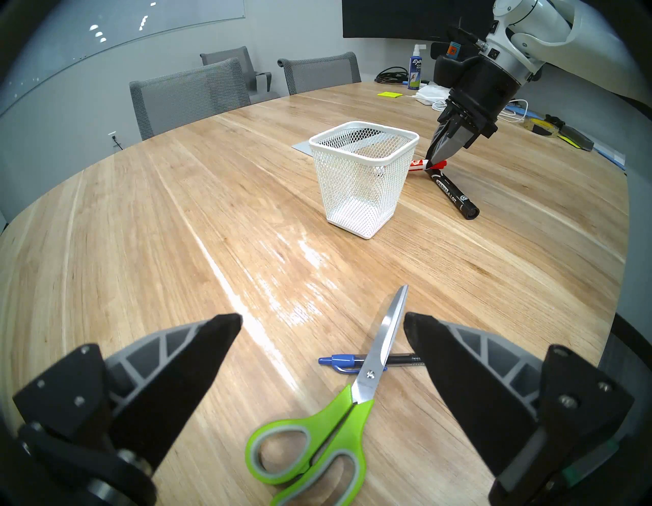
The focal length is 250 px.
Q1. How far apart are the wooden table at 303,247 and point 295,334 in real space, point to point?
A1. 11.4 cm

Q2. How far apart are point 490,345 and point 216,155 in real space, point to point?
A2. 59.8 cm

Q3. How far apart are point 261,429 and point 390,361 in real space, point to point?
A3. 10.8 cm

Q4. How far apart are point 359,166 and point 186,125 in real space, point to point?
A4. 78.5 cm

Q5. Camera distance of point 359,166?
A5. 23.4 cm

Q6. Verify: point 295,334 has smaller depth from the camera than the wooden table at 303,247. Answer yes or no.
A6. yes

